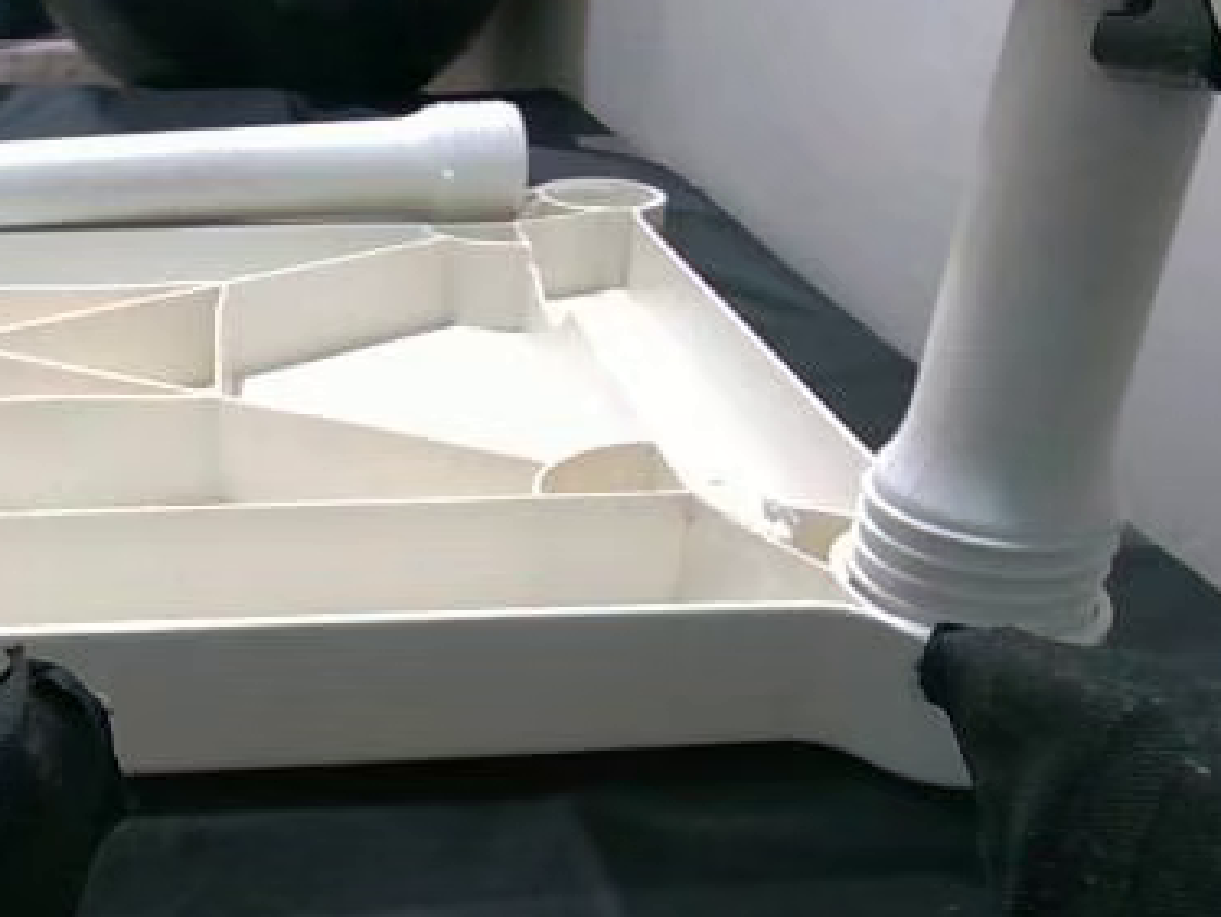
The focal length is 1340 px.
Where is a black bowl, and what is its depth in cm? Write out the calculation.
Location: (142, 31)
Edges: (43, 1), (472, 40)
Span in pixels = sqrt((472 - 43)^2 + (40 - 1)^2) = 431 px
Real span ≈ 30.1 cm
Depth = focal length * real span / span in pixels = 1340 * 30.1 / 431 = 93.6 cm
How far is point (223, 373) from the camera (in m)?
0.408
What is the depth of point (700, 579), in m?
0.287
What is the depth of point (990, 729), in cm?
9.6
